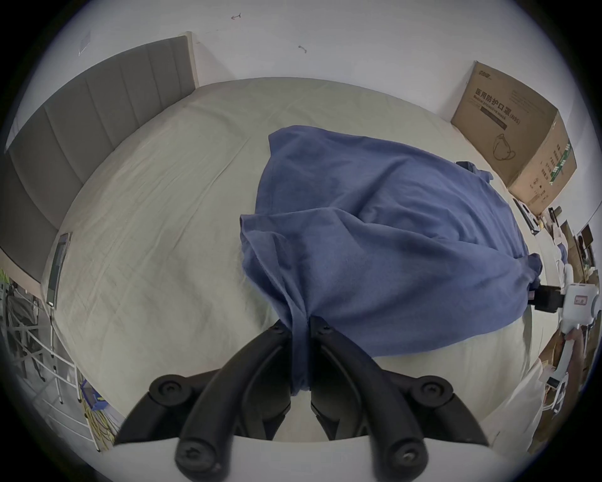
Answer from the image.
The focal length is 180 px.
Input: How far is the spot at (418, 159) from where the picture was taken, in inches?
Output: About 10.2 in from the camera.
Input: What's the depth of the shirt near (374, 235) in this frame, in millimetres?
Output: 155 mm or so.
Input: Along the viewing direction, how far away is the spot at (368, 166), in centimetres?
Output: Estimated at 23.1 cm.
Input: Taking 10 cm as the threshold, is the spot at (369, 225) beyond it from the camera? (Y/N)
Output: Y.
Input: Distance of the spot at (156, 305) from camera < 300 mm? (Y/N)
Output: Y.
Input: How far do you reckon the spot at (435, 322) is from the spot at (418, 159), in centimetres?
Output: 27.9 cm
